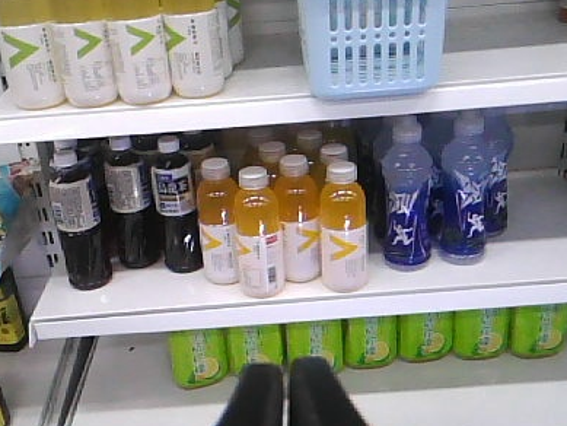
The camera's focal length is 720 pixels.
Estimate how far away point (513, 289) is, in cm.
102.2
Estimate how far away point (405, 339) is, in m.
1.261
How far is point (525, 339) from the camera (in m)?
1.248
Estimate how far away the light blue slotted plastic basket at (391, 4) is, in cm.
79.8
